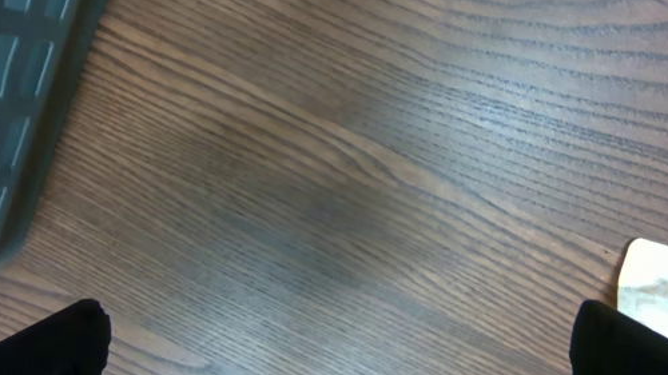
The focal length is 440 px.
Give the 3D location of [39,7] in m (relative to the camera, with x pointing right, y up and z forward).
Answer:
(-0.119, 0.073, 0.171)

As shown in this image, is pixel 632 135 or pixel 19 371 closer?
pixel 19 371

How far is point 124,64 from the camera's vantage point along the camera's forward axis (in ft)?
0.777

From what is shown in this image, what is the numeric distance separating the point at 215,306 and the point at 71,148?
0.406 feet

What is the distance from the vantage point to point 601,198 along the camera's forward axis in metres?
0.229

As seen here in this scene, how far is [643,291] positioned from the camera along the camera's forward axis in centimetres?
22.8

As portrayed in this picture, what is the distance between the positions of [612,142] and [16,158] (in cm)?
29.8

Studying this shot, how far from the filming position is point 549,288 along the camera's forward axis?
0.240 metres

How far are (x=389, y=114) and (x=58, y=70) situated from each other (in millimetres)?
176

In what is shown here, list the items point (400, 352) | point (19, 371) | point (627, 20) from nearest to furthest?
point (19, 371)
point (627, 20)
point (400, 352)

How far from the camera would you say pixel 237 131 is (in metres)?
0.239

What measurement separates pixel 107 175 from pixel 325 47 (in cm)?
14.4

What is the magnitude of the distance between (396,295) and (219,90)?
0.495ft

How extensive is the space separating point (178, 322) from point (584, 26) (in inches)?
10.93

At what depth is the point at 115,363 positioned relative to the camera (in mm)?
271

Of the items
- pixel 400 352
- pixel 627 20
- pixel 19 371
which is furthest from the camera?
pixel 400 352

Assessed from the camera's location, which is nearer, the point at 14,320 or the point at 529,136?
the point at 529,136

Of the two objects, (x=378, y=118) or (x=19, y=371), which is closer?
(x=19, y=371)

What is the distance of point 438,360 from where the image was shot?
0.831 feet

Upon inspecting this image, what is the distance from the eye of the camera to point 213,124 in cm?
23.9

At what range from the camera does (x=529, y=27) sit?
217 mm

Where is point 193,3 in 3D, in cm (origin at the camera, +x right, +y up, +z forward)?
(-7.6, 9.9, 22.8)

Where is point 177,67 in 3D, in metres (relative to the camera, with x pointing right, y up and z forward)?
(-0.086, 0.066, 0.235)
